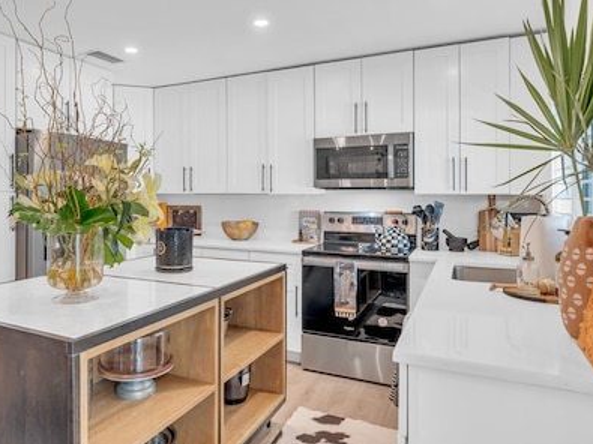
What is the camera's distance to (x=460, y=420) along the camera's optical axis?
3.50 ft

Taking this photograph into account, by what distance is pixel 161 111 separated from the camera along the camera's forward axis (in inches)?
170

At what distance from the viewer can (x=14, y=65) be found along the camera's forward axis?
113 inches

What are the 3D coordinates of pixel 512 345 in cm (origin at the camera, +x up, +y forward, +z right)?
(-30, 118, 52)

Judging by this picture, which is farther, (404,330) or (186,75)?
(186,75)

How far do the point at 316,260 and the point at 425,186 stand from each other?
0.98m

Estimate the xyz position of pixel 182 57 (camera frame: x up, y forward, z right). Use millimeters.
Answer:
(1340, 3441, -936)

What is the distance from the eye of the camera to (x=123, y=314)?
4.37 ft

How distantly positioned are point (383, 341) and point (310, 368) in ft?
2.01

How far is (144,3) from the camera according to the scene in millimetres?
2447

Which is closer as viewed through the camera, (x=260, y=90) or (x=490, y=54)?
(x=490, y=54)

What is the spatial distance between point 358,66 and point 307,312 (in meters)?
1.99

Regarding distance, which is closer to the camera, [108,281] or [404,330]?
[404,330]

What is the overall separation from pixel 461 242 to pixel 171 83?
9.78 feet

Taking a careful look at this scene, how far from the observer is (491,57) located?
3.20 m

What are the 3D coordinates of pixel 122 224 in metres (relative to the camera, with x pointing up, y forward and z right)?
(-0.01, 1.44, -0.59)

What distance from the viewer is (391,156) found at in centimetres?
345

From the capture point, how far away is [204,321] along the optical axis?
1.73 metres

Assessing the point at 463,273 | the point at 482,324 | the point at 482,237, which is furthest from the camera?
the point at 482,237

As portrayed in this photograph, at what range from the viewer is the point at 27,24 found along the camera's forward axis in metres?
2.65

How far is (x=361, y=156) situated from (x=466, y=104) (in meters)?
0.82

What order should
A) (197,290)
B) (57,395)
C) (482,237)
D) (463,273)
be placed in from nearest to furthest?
(57,395) → (197,290) → (463,273) → (482,237)

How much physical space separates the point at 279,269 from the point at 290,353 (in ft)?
5.24
